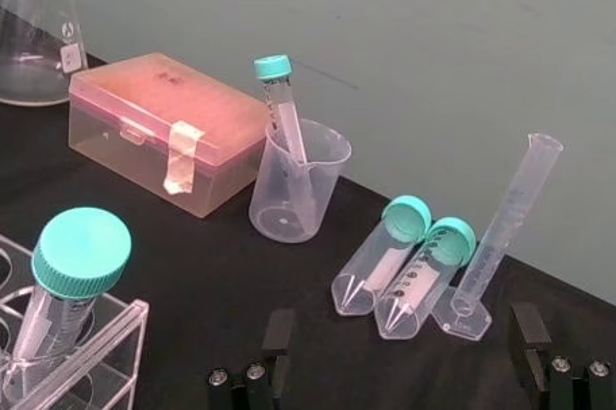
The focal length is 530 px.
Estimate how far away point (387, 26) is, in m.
0.66
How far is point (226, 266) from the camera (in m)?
0.32
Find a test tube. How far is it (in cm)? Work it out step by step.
Position in the image: (411, 297)
Endpoints: (405, 266), (442, 292)
Apparent span = √((442 - 405)² + (292 - 266)²) = 45 px
Real span ≈ 2.8 cm
Distance = focal length · real span / apparent span = 530 · 2.8 / 45 = 33.0 cm
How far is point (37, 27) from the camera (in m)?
0.37
